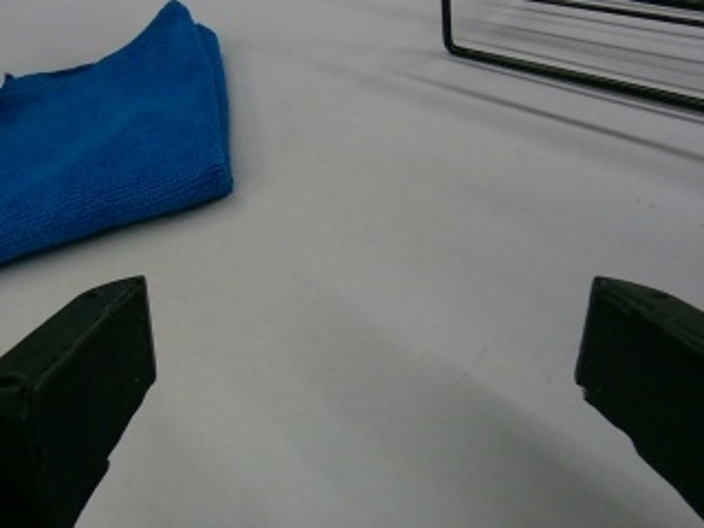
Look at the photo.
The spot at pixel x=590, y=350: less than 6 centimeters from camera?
Nope.

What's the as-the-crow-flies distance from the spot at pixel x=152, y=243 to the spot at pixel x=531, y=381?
About 15.5 centimeters, straight-line.

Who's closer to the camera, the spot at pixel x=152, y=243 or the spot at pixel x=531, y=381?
The closer one is the spot at pixel x=531, y=381.

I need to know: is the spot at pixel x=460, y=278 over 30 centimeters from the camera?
Nope.

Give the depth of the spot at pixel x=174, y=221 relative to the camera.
Around 20.6 centimeters.

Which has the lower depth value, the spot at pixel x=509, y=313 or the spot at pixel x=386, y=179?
It looks like the spot at pixel x=509, y=313 is nearer.

